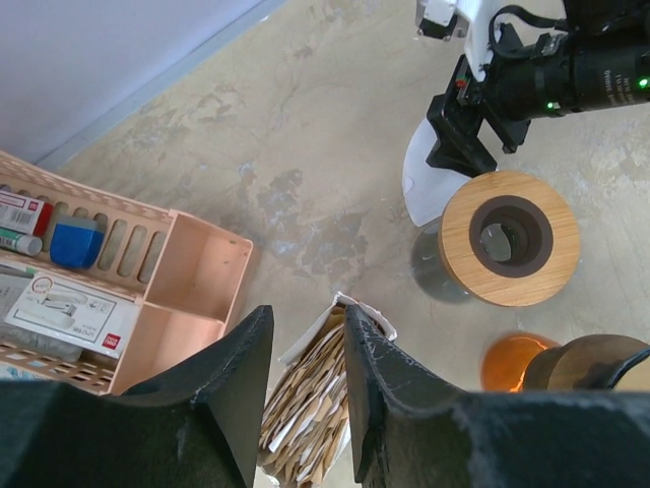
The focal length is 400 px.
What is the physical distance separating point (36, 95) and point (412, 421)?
0.515 m

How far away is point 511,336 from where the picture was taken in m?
0.408

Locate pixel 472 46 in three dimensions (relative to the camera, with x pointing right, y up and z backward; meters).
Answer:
(0.104, 0.147, -0.285)

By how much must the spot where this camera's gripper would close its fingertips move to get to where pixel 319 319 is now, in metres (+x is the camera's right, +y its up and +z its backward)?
(0.000, -0.030, -0.150)

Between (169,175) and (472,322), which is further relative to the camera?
(169,175)

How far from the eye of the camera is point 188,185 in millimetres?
444

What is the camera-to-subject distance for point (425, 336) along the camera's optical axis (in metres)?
0.411

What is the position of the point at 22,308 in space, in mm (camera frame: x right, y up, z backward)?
(-285, -57, -363)

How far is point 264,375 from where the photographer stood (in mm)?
122

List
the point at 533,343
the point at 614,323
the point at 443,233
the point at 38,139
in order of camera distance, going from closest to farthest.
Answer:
the point at 443,233, the point at 533,343, the point at 614,323, the point at 38,139

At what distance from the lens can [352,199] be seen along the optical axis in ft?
1.439

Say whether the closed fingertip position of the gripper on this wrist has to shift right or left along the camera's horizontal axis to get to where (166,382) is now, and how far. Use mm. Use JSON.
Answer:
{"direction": "left", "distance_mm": 24}

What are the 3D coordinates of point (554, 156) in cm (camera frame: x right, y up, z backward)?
(25.5, 10.4, -44.6)

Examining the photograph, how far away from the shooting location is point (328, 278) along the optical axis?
0.423 metres

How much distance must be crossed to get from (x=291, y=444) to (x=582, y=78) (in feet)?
1.037

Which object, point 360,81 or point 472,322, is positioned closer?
point 472,322

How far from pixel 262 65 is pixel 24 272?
0.346m

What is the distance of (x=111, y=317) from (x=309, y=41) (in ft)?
1.246

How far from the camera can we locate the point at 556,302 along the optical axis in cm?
41.6

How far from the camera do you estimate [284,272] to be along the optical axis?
425mm

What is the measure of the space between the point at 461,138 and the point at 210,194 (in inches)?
10.66

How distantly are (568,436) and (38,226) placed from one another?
0.512 meters

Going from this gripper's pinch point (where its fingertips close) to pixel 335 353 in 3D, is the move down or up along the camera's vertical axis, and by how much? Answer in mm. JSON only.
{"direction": "down", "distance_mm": 56}

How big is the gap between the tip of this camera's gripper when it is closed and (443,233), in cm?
16.7

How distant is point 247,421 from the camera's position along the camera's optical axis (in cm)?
9.7

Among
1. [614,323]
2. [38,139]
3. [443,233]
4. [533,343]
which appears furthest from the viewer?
[38,139]

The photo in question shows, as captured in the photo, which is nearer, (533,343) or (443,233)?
(443,233)
